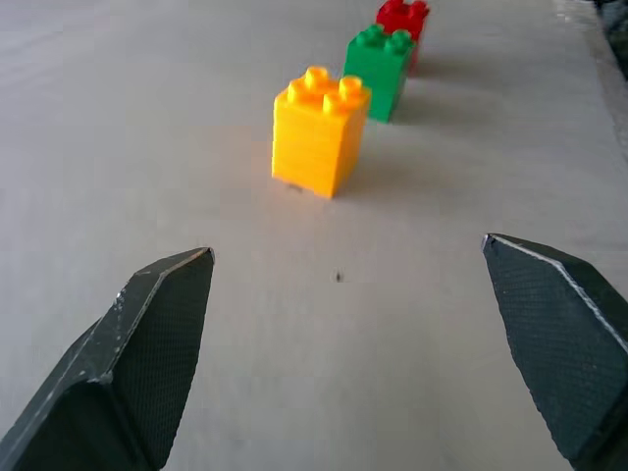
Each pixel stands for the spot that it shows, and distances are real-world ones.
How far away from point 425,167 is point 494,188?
0.110 feet

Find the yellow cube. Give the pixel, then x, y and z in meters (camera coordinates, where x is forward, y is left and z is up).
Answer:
(319,130), at (0.154, -0.002, 0.042)

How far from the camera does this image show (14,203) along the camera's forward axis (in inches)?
5.80

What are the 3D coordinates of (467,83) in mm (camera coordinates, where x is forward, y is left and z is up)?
(266, -106, 106)

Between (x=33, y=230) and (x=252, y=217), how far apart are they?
0.079m

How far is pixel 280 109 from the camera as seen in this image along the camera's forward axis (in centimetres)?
15.5

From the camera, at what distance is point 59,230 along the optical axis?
0.141 m

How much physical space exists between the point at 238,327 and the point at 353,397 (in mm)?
40

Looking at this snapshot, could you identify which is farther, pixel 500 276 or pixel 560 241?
pixel 560 241

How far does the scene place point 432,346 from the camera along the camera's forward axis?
119mm

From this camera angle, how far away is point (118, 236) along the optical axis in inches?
5.55

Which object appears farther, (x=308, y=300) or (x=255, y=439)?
(x=308, y=300)

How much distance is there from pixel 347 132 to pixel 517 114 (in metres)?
0.146

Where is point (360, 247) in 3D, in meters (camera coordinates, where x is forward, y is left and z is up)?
(0.149, -0.018, -0.004)

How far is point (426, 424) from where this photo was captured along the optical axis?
4.03 inches

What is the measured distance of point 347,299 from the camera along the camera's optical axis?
0.432 feet

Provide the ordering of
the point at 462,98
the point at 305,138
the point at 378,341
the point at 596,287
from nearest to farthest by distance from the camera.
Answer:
the point at 596,287 < the point at 378,341 < the point at 305,138 < the point at 462,98

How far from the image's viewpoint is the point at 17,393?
98 millimetres
